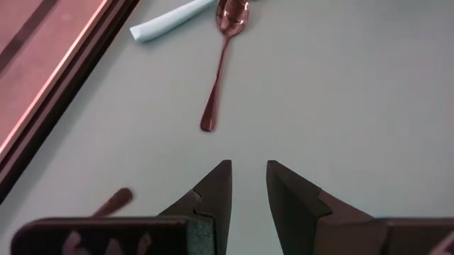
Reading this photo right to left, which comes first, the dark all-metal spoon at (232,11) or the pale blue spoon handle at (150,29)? the dark all-metal spoon
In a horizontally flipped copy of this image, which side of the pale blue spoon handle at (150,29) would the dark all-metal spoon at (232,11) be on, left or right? left
